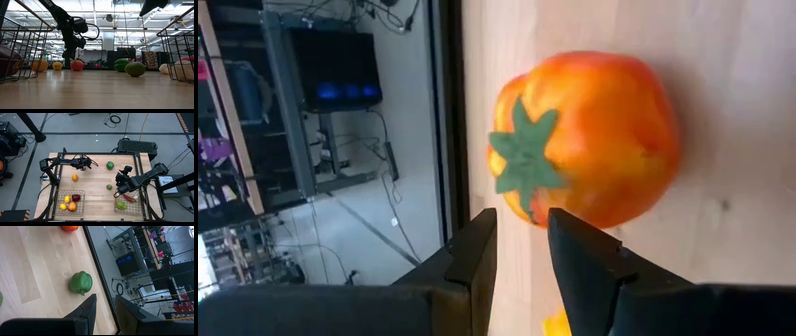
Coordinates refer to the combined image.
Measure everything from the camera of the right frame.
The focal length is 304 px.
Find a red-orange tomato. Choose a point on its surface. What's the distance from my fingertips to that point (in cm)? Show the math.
Where the fingertips would meet: pixel (527, 223), depth ≈ 11.0 cm
Red-orange tomato: pixel (586, 140), depth ≈ 10.3 cm
Ahead = object depth − fingertip depth = 10.3 − 11.0 = -0.7 cm
Right of the fingertips ≈ 2.0 cm
Down from the fingertips ≈ -2.9 cm
Total distance = √(ahead² + right² + down²) = √((-0.7)² + 2.0² + (-2.9)²) = 3.6 cm
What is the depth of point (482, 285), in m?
0.07
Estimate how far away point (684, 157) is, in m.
0.13
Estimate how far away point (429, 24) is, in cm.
21.1
